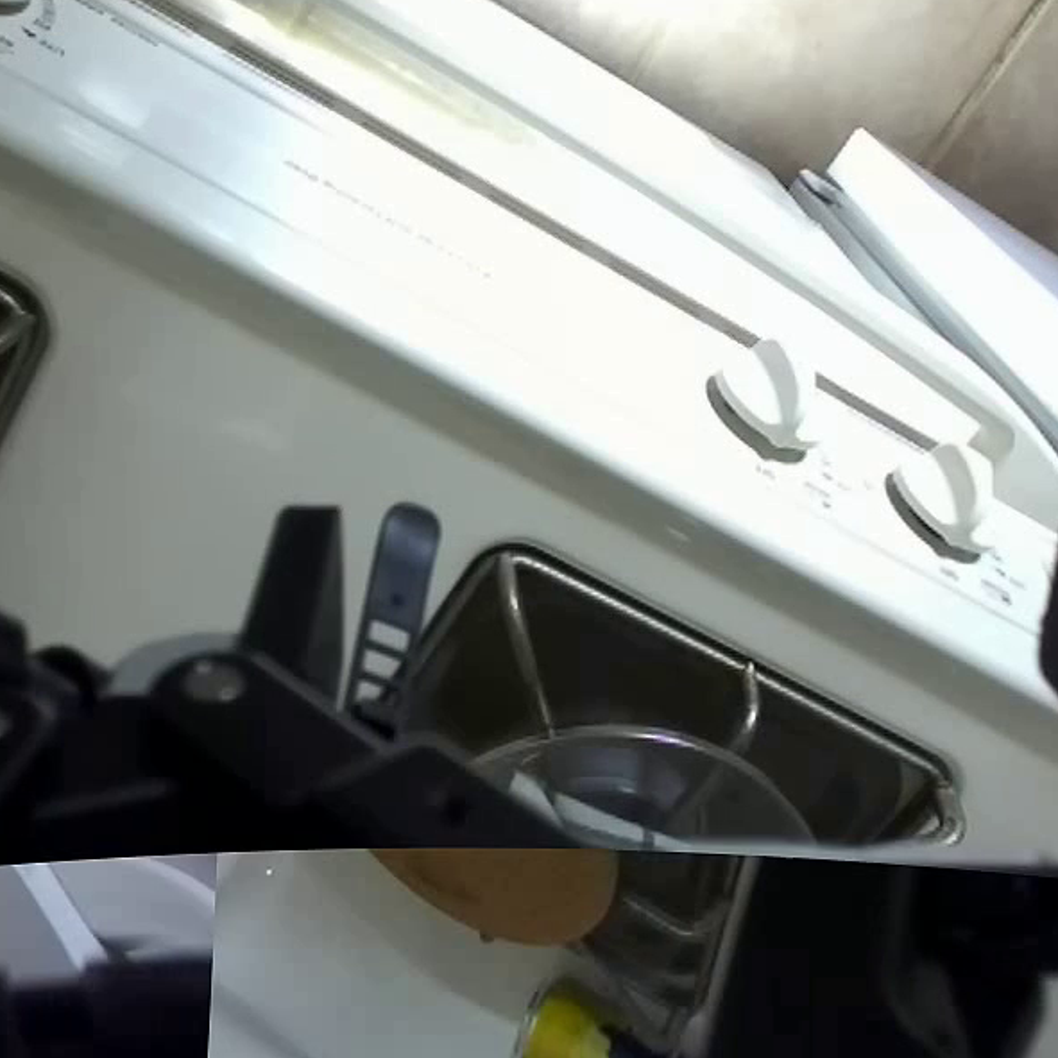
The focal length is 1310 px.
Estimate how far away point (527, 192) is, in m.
0.534
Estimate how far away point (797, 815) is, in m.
0.493
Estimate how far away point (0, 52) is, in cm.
43.4
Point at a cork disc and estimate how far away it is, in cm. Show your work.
Location: (529, 895)
Endpoints: (419, 897), (613, 897)
Size in pixels = 613 - 419 = 194 px
Real size ≈ 1.2 cm
Depth = focal length * real size / size in pixels = 1310 * 1.2 / 194 = 8.1 cm
